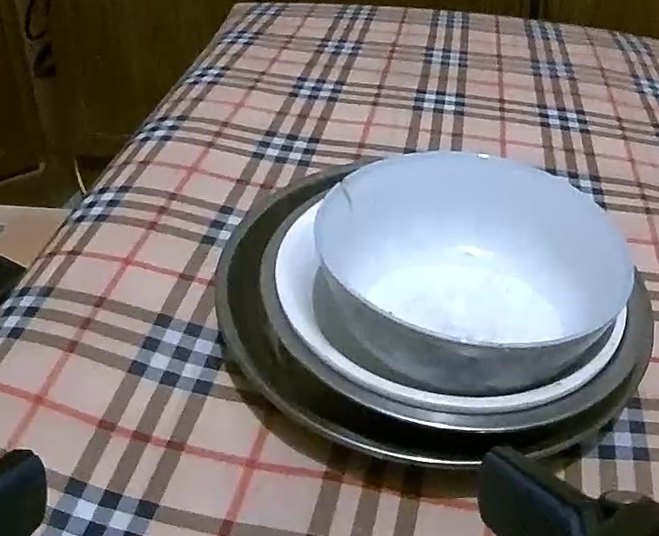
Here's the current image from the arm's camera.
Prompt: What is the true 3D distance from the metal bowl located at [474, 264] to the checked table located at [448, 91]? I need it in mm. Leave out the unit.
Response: 270

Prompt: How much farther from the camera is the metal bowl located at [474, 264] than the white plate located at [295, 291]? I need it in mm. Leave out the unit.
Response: 43

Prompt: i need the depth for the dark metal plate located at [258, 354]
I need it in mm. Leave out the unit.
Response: 282

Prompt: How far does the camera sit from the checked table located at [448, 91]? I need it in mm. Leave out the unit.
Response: 544

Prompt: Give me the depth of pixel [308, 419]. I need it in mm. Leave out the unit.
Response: 256

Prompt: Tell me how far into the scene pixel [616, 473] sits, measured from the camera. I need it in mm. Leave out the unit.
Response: 263

